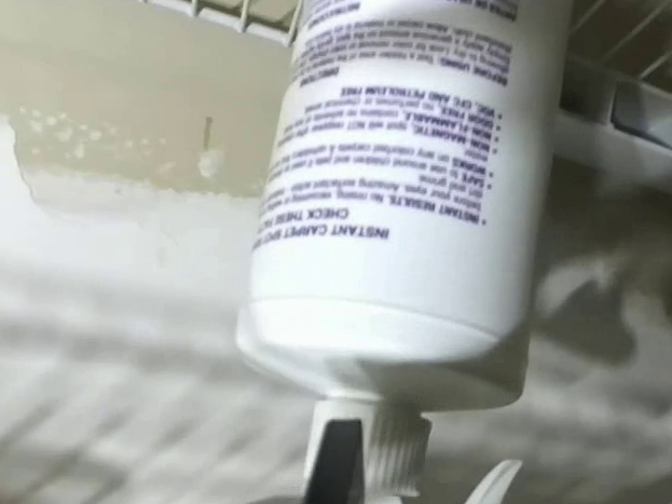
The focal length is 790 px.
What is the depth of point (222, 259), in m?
0.439
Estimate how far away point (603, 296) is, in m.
0.506
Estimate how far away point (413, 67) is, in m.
0.195
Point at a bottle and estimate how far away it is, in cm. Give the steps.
Pixel: (403, 169)
Edges: (262, 194), (537, 231)
Span in the image = √((537 − 262)² + (231 − 194)²) = 277 px
True span ≈ 7.2 cm
Distance from the camera = focal length × true span ÷ span in the image = 790 × 7.2 ÷ 277 = 20.5 cm
